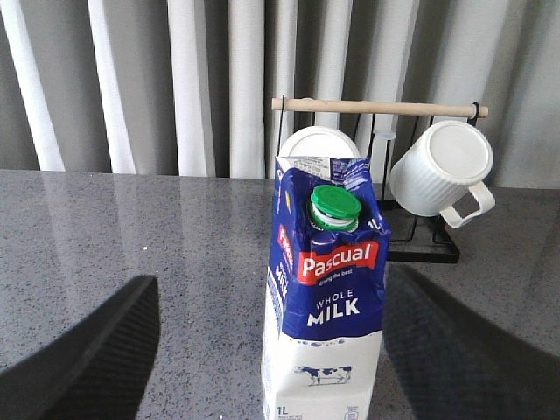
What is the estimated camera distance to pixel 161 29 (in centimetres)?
61.8

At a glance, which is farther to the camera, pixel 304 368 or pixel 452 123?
pixel 452 123

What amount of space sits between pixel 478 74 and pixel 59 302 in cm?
60.7

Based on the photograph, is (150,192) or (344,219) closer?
(344,219)

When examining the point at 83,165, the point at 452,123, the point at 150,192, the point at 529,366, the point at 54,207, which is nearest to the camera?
the point at 529,366

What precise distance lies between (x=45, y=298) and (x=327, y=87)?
17.41 inches

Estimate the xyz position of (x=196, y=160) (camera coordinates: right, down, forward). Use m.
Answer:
(-0.134, -0.048, 0.685)

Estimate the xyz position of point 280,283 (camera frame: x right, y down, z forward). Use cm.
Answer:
(0.0, 6.1, 28.2)

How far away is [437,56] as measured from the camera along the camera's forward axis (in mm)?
643

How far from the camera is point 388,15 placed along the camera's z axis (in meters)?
0.590

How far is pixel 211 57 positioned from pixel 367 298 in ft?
1.542

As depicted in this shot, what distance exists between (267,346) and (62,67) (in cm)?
52.3

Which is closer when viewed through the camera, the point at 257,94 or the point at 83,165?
the point at 257,94

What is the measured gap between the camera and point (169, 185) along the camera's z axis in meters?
0.664

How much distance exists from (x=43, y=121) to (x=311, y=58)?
0.413 m

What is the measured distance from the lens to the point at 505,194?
698mm

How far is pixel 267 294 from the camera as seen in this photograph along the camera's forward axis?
1.090ft

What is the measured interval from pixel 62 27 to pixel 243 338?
19.70 inches

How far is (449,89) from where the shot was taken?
2.107 feet

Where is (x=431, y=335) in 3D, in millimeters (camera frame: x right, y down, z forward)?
(30, 29, 87)

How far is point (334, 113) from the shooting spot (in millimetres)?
598

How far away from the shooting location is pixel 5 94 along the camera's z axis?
26.70 inches

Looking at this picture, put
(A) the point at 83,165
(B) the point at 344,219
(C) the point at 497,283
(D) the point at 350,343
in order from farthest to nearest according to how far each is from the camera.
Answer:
(A) the point at 83,165 → (C) the point at 497,283 → (D) the point at 350,343 → (B) the point at 344,219
